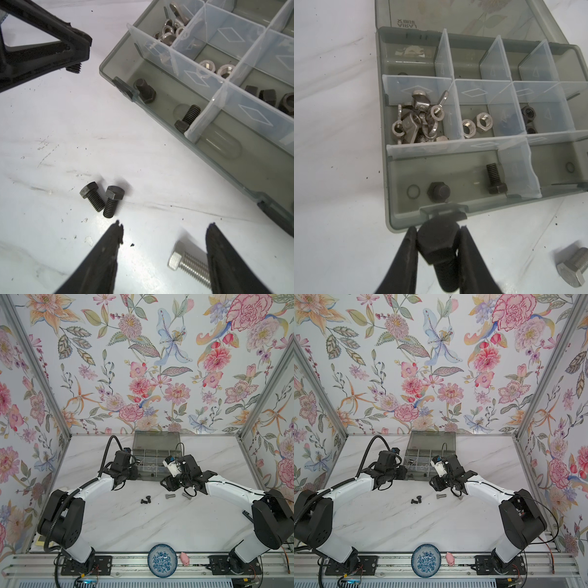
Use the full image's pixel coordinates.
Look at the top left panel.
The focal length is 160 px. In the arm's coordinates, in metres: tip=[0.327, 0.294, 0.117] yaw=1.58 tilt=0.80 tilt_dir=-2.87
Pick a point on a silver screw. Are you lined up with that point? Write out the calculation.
Silver screw: pixel (189, 262)
Where the gripper would land, going straight down: (183, 213)
Offset right in the image: about 0.006 m
Offset up in the image: about -0.041 m
Image right, in the arm's axes = (cos(yaw), sin(yaw)) = (cos(1.58), sin(1.58)) = (-0.009, 1.000)
Image up, in the arm's axes = (-sin(yaw), cos(yaw)) = (-1.000, -0.009)
Move = offset right * image right + offset up * image up = 0.006 * (-0.009, 1.000) + (-0.041) * (-1.000, -0.009) = (0.041, 0.006) m
Target = tip + move = (0.327, 0.294) + (0.041, 0.006) = (0.368, 0.300) m
Distance to move = sqrt(0.041^2 + 0.006^2) = 0.041 m
Lined up (within 0.02 m)? 0.041 >= 0.02, so no
